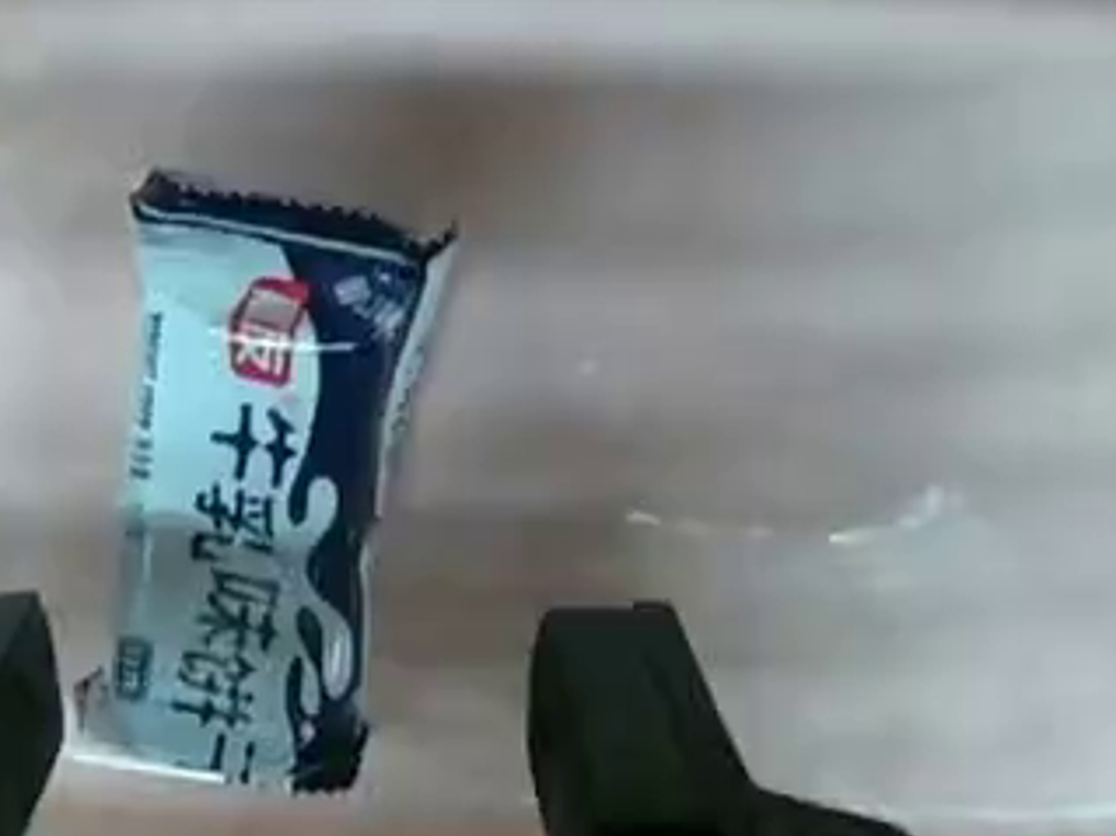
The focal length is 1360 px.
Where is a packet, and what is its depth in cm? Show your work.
Location: (267, 487)
Edges: (195, 769), (294, 204)
Span in the image = sqrt((294 - 195)**2 + (769 - 204)**2) = 574 px
Real span ~ 8.8 cm
Distance = focal length * real span / span in the image = 1360 * 8.8 / 574 = 20.9 cm
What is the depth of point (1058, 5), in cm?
20.0
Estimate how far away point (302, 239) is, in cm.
20.1
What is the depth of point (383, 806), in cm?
22.7
